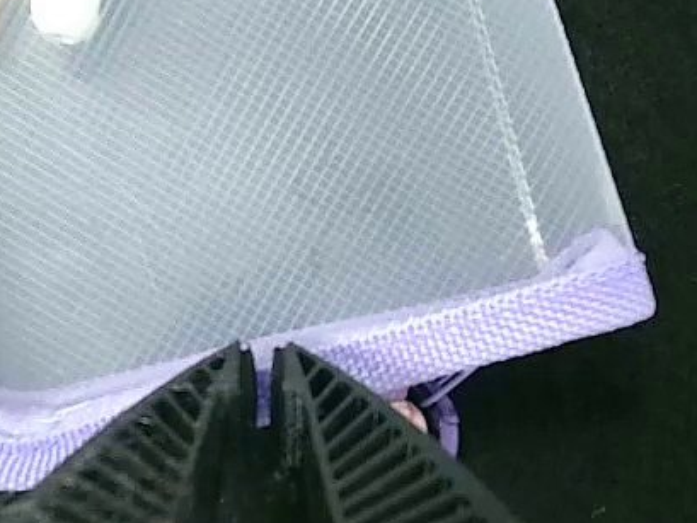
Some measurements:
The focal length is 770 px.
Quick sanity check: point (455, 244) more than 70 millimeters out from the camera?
Yep.
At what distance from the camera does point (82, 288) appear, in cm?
About 14.7 centimeters.
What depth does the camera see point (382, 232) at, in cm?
About 15.7 centimeters.
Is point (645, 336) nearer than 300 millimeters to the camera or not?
Yep.
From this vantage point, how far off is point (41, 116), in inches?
About 5.8 inches.
